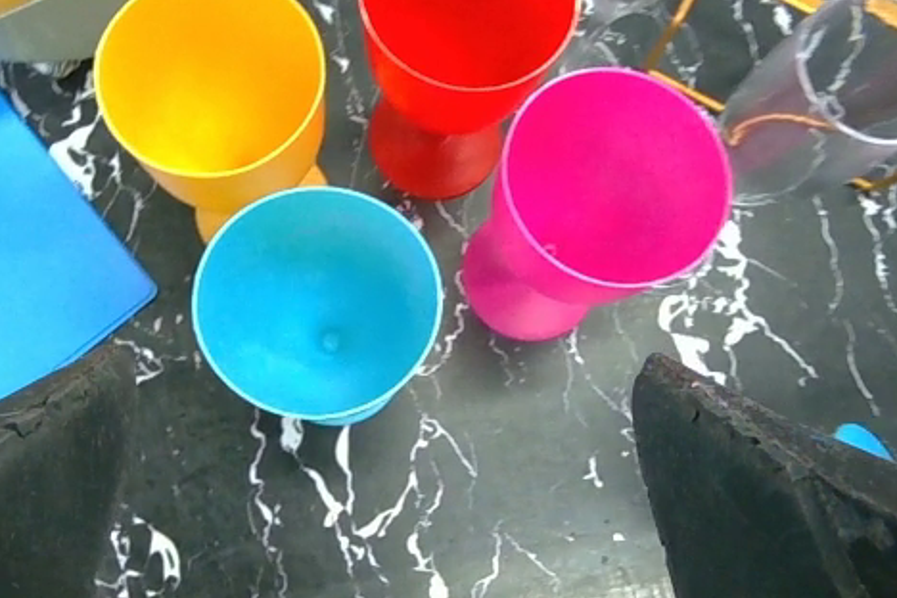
- Which direction, left or right, aligns the end effector with the blue cup at <317, 301>?
= left
- Given the gripper's current pointing direction, how far ahead of the fingertips is the blue cup at <317, 301> (m)? Just the number.
= 0.147
